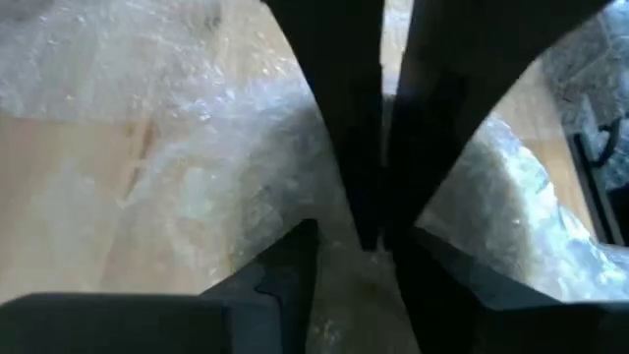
Find the distance between the surface at [122, 44] and the camera.
Options: 23.4 cm | 6.6 cm | 12.4 cm
-> 23.4 cm
Find the distance between the surface at [98, 234] and the camera.
Options: 18.6 cm | 26.6 cm
-> 18.6 cm
Find the distance between the surface at [152, 119] and the camera.
Options: 42.9 cm | 21.4 cm
-> 21.4 cm
Find the distance between the surface at [28, 210] and the camera.
Options: 18.7 cm | 4.6 cm | 9.3 cm
-> 18.7 cm
Find the distance between the surface at [388, 169] and the camera.
Options: 9.7 cm | 20.0 cm
-> 9.7 cm
